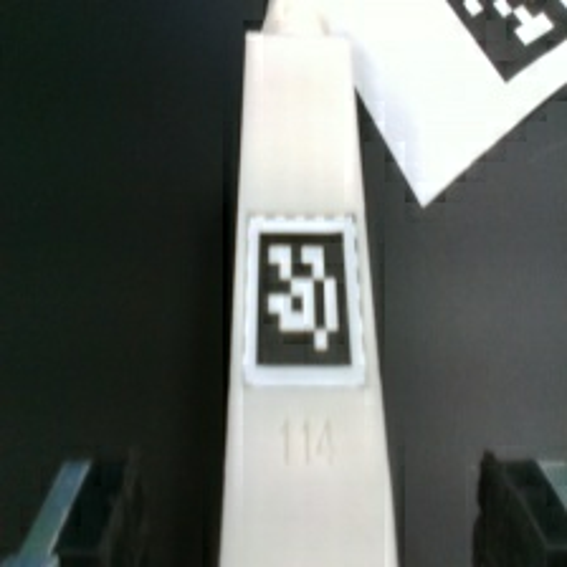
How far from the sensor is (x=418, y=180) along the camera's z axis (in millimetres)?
142

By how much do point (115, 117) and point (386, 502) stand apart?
4.99 inches

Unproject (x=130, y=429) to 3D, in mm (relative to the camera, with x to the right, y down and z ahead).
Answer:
(-43, 23, 111)

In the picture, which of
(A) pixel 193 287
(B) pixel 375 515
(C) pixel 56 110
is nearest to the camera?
(B) pixel 375 515

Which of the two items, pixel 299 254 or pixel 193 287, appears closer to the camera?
pixel 299 254

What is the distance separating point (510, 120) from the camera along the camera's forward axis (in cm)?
15.2

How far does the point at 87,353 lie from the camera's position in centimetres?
11.8

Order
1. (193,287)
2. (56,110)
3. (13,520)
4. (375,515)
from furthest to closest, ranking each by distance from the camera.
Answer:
(56,110) > (193,287) > (13,520) > (375,515)

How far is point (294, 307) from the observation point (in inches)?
3.43

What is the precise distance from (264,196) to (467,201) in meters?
0.080

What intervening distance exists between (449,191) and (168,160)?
10.0cm

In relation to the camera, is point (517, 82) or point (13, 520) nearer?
point (13, 520)

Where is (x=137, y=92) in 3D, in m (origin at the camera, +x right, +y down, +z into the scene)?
(-0.058, -0.041, 0.155)

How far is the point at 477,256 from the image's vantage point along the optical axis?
0.431 ft

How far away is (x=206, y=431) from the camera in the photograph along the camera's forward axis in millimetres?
111

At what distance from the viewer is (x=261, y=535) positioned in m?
0.071

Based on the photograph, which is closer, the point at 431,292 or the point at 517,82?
the point at 431,292

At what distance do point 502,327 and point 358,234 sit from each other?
0.059 meters

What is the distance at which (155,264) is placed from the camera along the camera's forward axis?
0.423ft

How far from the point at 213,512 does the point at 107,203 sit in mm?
73

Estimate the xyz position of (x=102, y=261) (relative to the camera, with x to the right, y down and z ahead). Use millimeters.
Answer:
(-60, -3, 129)

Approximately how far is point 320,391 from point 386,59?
10.9 centimetres

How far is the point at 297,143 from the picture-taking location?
104mm
